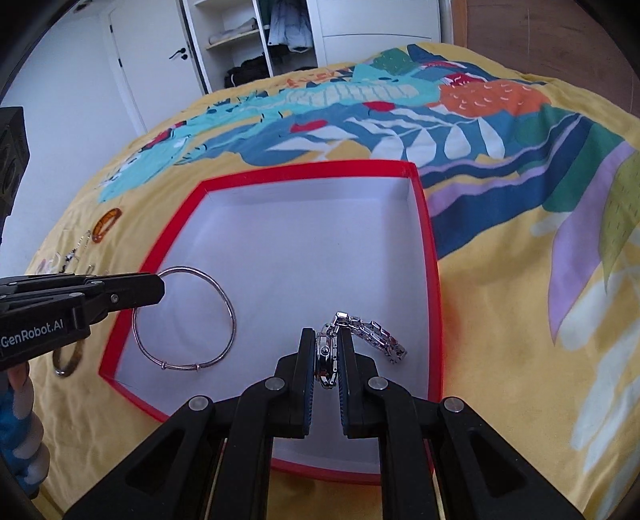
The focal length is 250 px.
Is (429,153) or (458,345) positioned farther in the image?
(429,153)

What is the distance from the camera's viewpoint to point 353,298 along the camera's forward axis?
0.511ft

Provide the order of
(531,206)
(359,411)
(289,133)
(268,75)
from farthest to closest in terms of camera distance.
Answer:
(268,75)
(289,133)
(531,206)
(359,411)

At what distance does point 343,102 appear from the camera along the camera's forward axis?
0.400 meters

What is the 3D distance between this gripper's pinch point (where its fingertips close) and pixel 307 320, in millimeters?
27

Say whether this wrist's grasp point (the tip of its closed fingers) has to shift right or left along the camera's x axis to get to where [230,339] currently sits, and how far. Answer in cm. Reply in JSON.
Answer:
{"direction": "left", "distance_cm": 6.5}

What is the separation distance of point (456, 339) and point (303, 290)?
102mm

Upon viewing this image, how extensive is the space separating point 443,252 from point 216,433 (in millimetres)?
159

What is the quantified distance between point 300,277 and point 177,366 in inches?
4.38

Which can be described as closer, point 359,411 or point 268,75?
point 359,411

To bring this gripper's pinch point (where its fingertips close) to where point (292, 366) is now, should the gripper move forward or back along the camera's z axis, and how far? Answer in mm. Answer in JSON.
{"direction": "back", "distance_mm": 38}

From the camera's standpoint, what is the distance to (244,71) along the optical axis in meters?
1.101

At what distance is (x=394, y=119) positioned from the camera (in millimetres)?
316

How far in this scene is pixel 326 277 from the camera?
0.169 meters

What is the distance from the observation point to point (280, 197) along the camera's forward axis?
22.0 cm

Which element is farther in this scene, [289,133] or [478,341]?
[289,133]

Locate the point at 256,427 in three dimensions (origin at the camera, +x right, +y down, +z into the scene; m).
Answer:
(-0.020, 0.044, 0.059)

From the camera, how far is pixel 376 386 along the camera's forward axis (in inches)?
2.97

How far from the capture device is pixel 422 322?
135 mm

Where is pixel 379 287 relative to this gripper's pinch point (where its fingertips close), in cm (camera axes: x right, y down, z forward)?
(3.3, -2.7, 2.7)

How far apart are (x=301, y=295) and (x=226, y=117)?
58.5cm

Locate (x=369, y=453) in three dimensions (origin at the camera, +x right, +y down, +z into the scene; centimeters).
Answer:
(2.2, 9.2, 10.0)

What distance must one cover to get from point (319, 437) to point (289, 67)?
6.370ft

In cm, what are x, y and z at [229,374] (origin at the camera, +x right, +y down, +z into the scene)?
(-6.1, 6.4, 13.8)

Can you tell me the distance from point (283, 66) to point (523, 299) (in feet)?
5.940

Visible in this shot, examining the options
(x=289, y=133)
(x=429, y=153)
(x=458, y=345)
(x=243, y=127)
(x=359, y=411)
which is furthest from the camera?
(x=243, y=127)

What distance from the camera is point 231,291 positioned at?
0.176 meters
